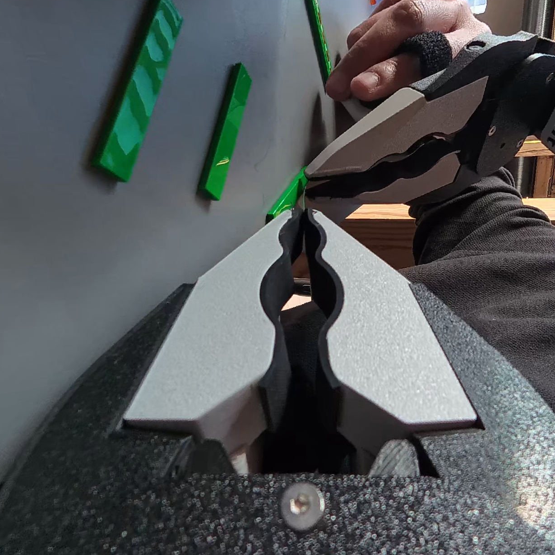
camera to the point at (111, 76) distance pls Answer: 8.0 cm
i need the depth for the point at (83, 332) Answer: 8.1 cm
What's the depth to the point at (267, 418)? Answer: 7.5 cm
